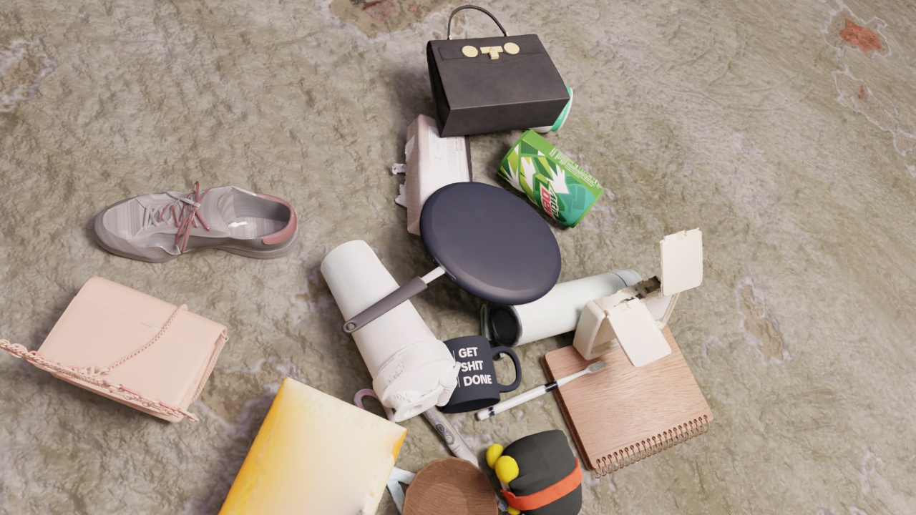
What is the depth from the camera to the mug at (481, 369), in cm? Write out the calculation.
Opposite edges: (442, 411), (513, 351)
True size across the line of sight ≈ 11.4 cm
Size in pixels = √((513 − 442)² + (411 − 351)²) = 93 px
Focal length ≈ 660 px
Distance = focal length × true size ÷ size in pixels = 660 × 11.4 ÷ 93 = 80.9 cm
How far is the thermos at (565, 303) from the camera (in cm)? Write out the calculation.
Opposite edges: (491, 328), (642, 278)
True size across the line of sight ≈ 21.5 cm
Size in pixels = √((642 − 491)² + (328 − 278)²) = 159 px
Distance = focal length × true size ÷ size in pixels = 660 × 21.5 ÷ 159 = 89.2 cm
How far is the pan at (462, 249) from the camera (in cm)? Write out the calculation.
Opposite edges: (347, 320), (556, 282)
True size across the line of sight ≈ 25.7 cm
Size in pixels = √((556 − 347)² + (320 − 282)²) = 212 px
Distance = focal length × true size ÷ size in pixels = 660 × 25.7 ÷ 212 = 80.0 cm
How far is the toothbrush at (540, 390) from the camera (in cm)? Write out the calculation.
Opposite edges: (475, 418), (605, 363)
True size across the line of sight ≈ 18.1 cm
Size in pixels = √((605 − 475)² + (418 − 363)²) = 141 px
Distance = focal length × true size ÷ size in pixels = 660 × 18.1 ÷ 141 = 84.7 cm
